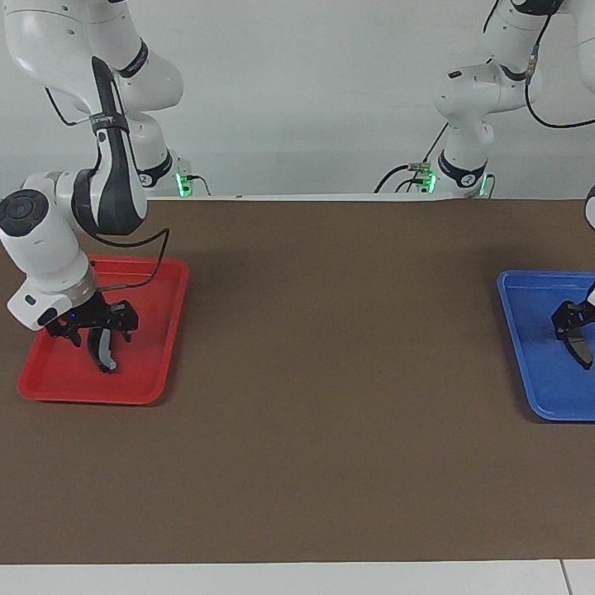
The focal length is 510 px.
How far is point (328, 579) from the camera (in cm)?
77.1
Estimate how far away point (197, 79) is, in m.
1.644
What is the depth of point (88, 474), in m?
0.852
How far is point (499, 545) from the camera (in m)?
0.797
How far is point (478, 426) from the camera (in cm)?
91.9
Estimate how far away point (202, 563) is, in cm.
78.0
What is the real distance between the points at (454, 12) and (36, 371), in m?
1.465
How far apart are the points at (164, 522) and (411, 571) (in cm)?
39.6
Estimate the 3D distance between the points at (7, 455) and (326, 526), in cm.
55.5
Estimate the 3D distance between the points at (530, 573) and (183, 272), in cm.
83.2
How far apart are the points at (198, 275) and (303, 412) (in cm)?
39.0
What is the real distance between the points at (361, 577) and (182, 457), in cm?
34.9
